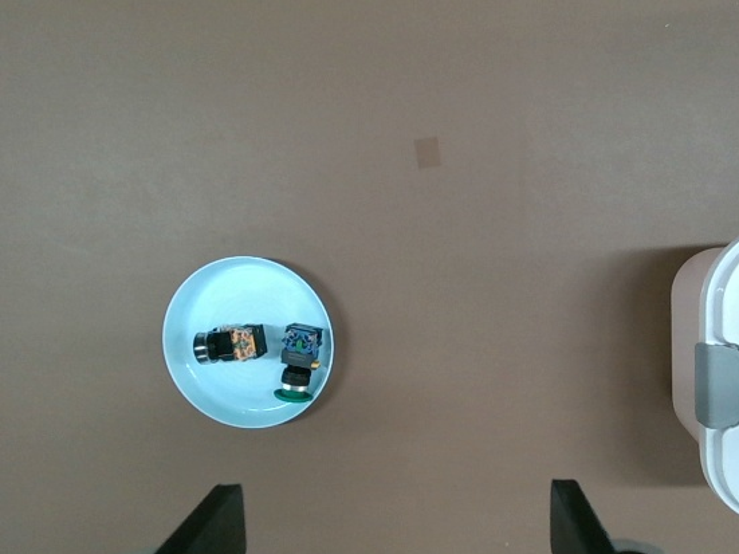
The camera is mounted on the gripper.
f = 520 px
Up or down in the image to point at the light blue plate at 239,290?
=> up
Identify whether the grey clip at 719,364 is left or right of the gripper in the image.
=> right
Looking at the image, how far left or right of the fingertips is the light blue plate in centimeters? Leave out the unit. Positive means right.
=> -19.9
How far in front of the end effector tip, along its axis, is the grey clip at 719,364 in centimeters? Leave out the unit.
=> 22.0
